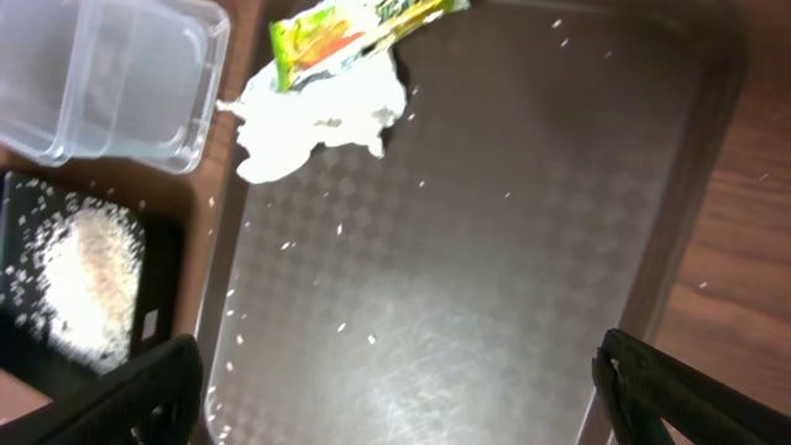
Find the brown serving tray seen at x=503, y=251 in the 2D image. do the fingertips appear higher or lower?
In the 2D image, the fingertips appear lower than the brown serving tray seen at x=503, y=251.
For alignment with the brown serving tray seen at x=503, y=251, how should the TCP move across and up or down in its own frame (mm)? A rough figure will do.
The alignment correction needed for the brown serving tray seen at x=503, y=251 in the end effector's frame is 69 mm to the right and 51 mm down.
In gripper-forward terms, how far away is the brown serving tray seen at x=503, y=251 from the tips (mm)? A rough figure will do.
The forward distance from the fingertips along the gripper's axis to the brown serving tray seen at x=503, y=251 is 150 mm.
